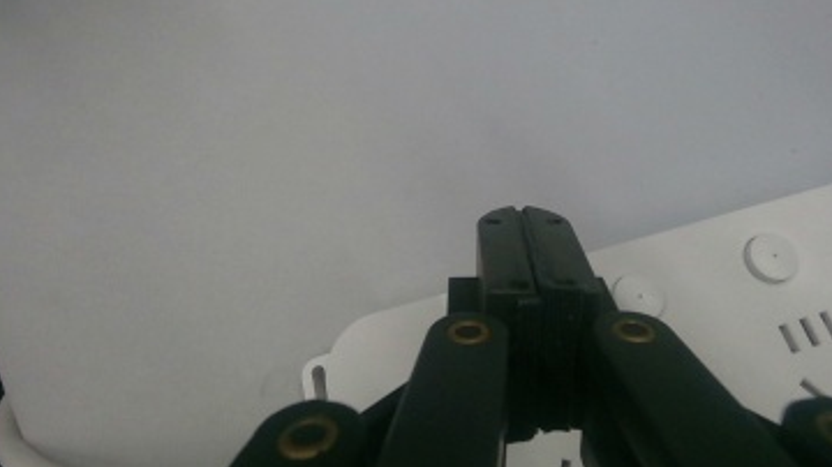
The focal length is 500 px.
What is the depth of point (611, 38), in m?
0.22
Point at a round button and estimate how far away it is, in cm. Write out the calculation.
Location: (768, 253)
Opposite edges: (765, 234), (777, 283)
Apparent size = √((777 - 765)² + (283 - 234)²) = 50 px
Real size ≈ 1.5 cm
Distance from the camera = focal length · real size / apparent size = 500 · 1.5 / 50 = 15.0 cm
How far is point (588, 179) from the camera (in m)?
0.19
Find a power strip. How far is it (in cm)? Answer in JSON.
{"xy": [800, 287], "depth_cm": 14.2}
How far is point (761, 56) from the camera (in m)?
0.21
